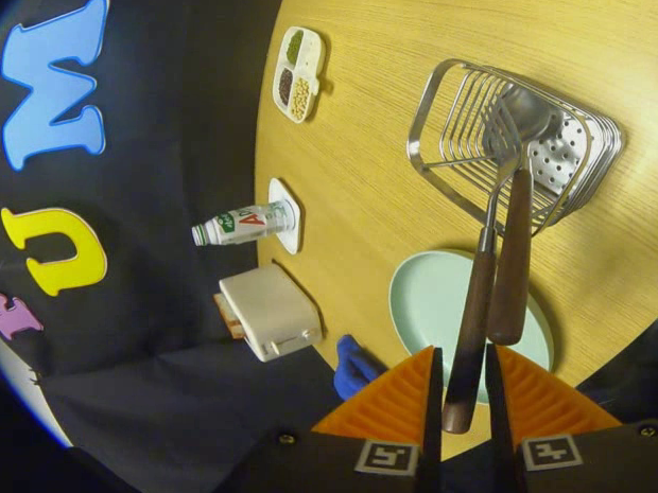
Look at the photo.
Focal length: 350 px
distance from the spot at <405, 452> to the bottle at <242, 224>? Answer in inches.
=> Going straight from the spot at <405, 452> to the bottle at <242, 224> covers 22.9 in.
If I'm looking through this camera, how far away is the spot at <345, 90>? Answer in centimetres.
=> The camera sees the spot at <345, 90> at a depth of 44.1 cm.
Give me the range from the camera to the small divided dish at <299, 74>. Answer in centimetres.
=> The small divided dish at <299, 74> sits 52.9 cm from the camera.
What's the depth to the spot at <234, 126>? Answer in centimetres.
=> The spot at <234, 126> sits 74.9 cm from the camera.
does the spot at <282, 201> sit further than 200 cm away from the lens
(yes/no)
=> No
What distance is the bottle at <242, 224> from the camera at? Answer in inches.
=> Along the camera's viewing axis, the bottle at <242, 224> is 24.4 in out.
